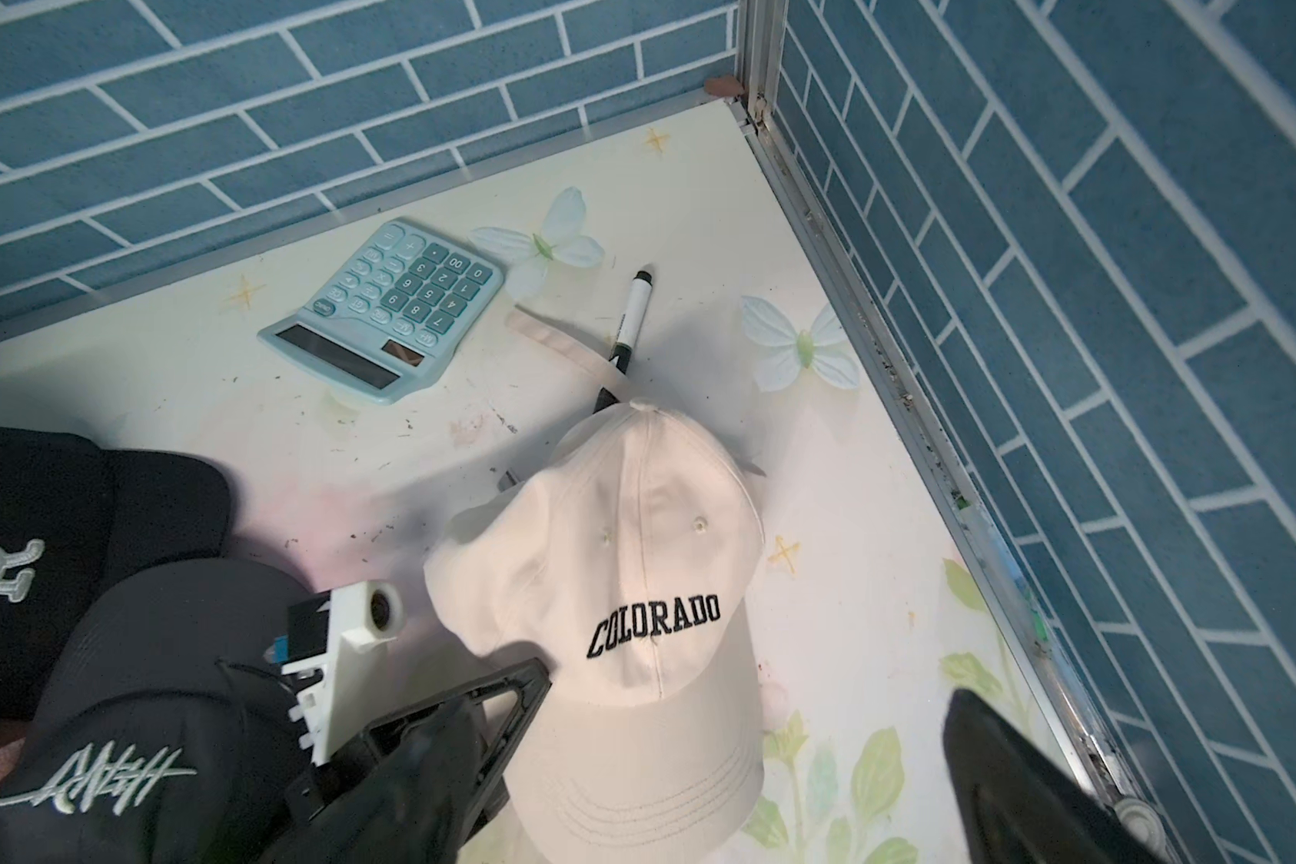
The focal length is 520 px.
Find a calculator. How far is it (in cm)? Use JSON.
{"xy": [380, 330], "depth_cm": 41.3}
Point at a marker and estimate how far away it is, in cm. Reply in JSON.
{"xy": [641, 282], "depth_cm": 44.6}
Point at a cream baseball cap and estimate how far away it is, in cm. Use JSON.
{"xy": [600, 564], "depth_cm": 28.7}
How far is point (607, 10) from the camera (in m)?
0.437
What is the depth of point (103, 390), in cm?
42.3
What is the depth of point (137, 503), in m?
0.375
